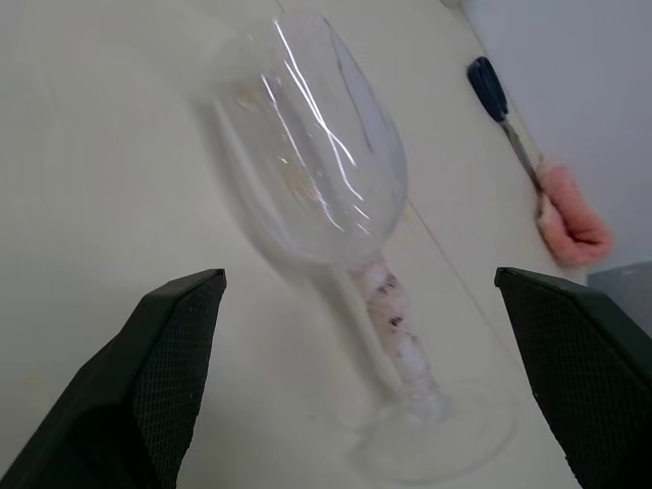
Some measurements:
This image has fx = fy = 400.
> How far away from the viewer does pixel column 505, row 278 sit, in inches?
3.8
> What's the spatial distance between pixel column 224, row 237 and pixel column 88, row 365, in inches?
3.8
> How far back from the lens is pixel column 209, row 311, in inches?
3.5
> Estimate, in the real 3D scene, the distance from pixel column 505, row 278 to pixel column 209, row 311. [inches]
2.8
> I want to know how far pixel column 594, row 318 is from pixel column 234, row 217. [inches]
5.0
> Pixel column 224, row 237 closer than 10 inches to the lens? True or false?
true
